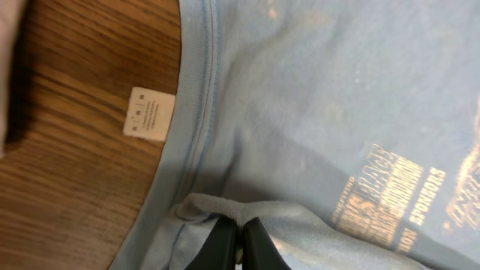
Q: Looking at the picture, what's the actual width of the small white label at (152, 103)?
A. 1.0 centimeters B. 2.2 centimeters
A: B
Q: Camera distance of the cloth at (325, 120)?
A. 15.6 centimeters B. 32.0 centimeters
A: A
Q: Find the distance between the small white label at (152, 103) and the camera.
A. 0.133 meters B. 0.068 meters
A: A
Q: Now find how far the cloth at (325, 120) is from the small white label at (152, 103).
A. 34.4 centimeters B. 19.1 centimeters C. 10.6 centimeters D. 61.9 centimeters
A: C
